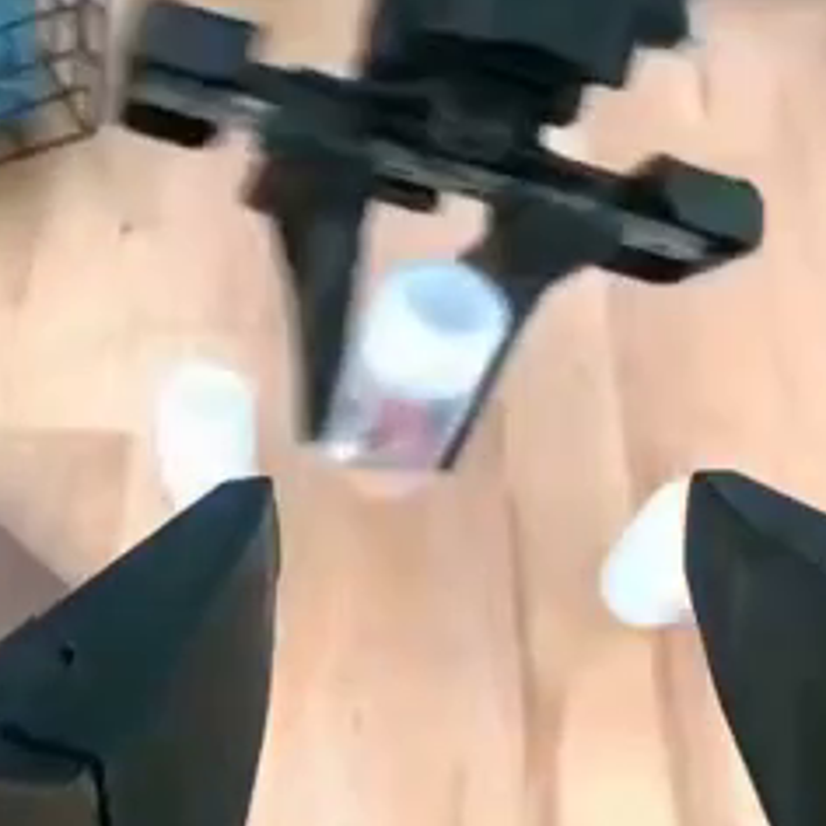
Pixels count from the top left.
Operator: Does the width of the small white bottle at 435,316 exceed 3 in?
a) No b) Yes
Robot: a
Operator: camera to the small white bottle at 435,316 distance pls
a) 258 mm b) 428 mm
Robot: a
